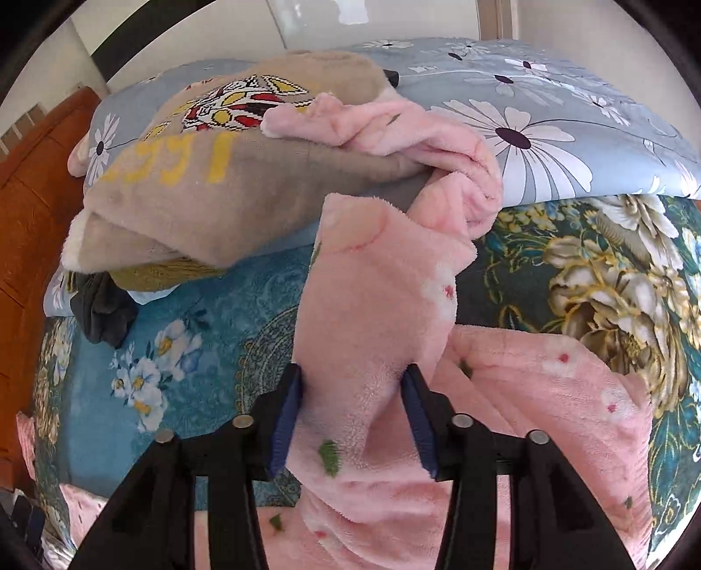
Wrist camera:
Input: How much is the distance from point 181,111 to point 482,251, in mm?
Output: roughly 398 millimeters
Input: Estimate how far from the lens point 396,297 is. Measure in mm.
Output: Approximately 119 millimeters.
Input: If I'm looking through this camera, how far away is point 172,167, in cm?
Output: It's 19.2 centimeters away.
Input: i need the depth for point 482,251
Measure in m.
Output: It's roughly 0.230 meters from the lens.
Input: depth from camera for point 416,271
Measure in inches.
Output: Estimated at 4.9 inches.
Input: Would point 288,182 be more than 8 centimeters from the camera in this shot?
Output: yes
